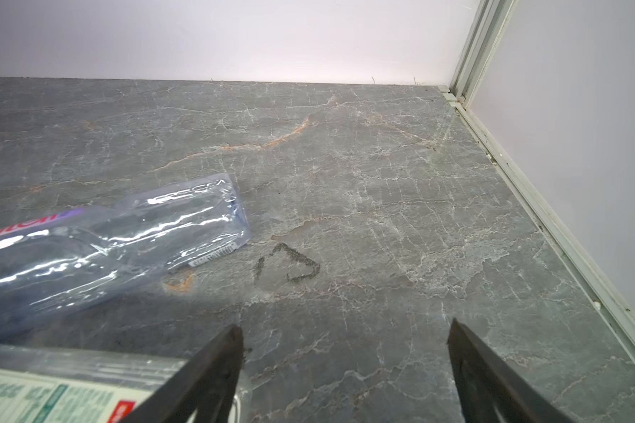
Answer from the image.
How far above or below the gripper's pointing line does the red label at pixel (125, 406) sit in the in-hand camera? Tell me briefly.
Approximately 11 mm down.
is the red label at pixel (125, 406) on the gripper's right side
Yes or no?
no
